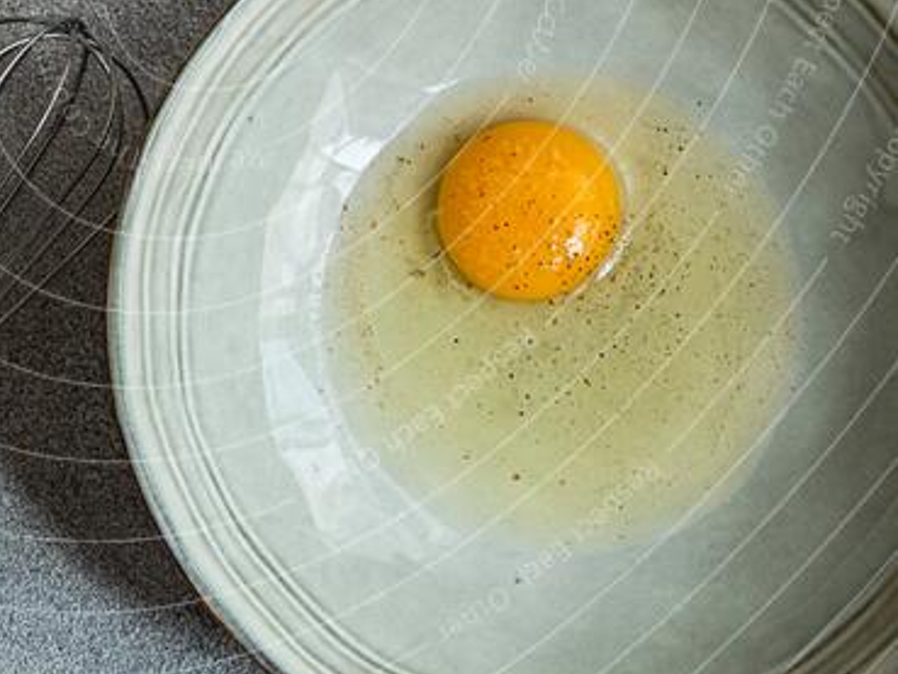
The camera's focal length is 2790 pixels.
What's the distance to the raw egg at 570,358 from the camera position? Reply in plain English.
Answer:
It's roughly 609 mm from the lens.
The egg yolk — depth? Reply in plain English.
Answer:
That's 592 mm.
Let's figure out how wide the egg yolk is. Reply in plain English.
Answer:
roughly 39 mm
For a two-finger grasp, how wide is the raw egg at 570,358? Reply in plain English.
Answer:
Around 100 mm across.
